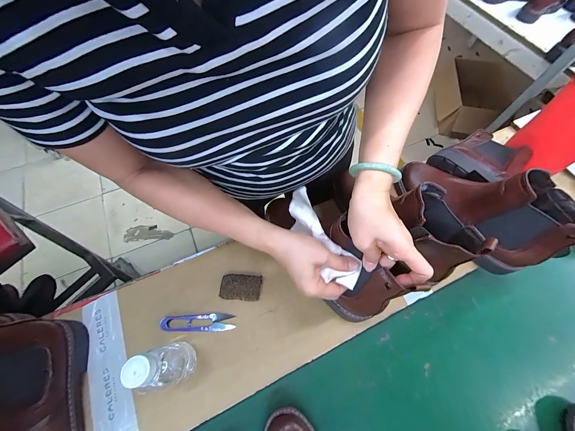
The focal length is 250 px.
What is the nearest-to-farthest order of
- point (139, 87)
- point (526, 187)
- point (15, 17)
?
point (15, 17)
point (139, 87)
point (526, 187)

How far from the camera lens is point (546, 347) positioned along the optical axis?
0.440 meters

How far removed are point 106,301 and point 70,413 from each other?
15.2cm

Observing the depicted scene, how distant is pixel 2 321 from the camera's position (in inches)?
14.27

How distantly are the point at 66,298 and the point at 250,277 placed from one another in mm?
704

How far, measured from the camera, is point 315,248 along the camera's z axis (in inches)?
12.11

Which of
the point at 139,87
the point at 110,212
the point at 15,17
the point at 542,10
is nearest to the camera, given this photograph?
the point at 15,17

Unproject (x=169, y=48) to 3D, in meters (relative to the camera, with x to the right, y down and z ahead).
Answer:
(-0.080, -0.112, 0.166)

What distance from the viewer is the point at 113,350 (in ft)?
1.287

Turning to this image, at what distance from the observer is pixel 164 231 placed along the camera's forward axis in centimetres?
125.3

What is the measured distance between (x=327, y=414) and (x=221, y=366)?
18.5 centimetres

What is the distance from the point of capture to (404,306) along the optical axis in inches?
17.15

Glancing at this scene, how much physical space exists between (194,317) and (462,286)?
517 mm

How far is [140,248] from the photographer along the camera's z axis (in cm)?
120.3

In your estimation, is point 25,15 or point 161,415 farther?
point 161,415

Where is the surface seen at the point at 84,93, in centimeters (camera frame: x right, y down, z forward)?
(-15.2, -9.1, 18.4)

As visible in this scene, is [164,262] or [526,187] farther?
[164,262]

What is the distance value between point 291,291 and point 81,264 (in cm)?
119.8

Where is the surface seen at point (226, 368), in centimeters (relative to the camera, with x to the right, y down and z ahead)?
(-9.8, 24.5, 39.2)

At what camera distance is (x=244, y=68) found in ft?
0.623

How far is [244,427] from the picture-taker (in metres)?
0.376

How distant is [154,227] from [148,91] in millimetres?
1230
